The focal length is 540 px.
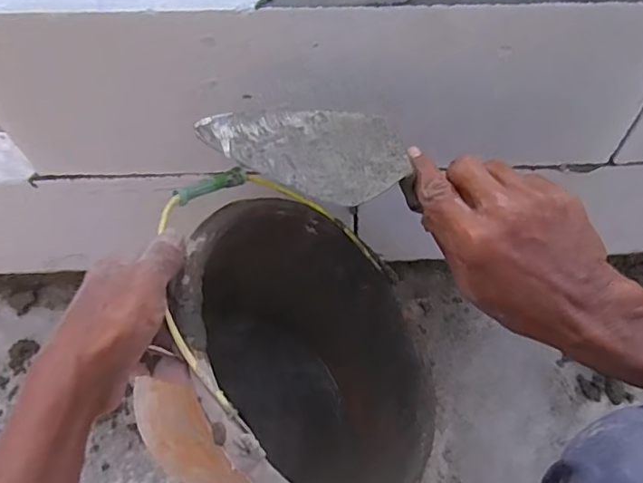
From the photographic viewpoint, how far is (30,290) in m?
0.769

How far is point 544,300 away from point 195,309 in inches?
9.78

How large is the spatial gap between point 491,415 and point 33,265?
622 millimetres

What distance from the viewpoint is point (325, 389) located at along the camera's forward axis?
61.9 cm

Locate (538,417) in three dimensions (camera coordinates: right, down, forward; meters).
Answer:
(0.263, 0.213, 0.653)

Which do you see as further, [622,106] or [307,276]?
[307,276]

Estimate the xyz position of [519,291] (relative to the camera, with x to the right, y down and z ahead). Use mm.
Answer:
(122, 31, 330)

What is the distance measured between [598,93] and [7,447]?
523 mm

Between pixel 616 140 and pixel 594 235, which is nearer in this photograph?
pixel 594 235

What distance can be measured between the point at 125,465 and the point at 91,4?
19.84 inches

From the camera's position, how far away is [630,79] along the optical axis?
1.552 ft

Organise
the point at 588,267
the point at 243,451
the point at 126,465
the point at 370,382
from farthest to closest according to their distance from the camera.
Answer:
the point at 126,465, the point at 370,382, the point at 243,451, the point at 588,267

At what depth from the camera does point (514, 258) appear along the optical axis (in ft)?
1.075

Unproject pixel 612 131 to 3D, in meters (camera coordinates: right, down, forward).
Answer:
(0.289, -0.109, 0.525)

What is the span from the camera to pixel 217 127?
1.324ft

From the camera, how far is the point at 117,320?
1.111 feet

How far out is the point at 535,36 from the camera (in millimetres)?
428

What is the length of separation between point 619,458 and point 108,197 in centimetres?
53.2

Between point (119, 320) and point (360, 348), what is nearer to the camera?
point (119, 320)

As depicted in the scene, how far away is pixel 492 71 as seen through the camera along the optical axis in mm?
462

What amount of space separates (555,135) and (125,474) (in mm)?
606

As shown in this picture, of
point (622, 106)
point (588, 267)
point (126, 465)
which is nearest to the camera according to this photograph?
point (588, 267)

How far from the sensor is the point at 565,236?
0.330 meters
